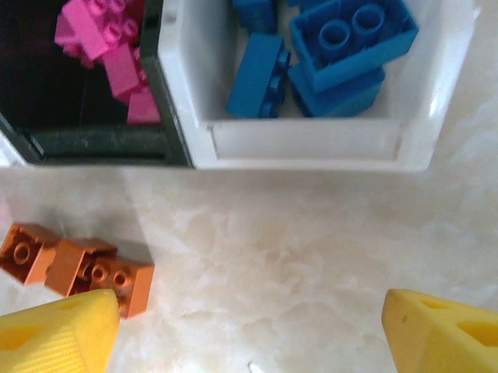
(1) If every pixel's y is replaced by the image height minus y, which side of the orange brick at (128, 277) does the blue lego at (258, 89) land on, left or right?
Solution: right
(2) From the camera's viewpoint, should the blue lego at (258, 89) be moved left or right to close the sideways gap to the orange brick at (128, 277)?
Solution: left
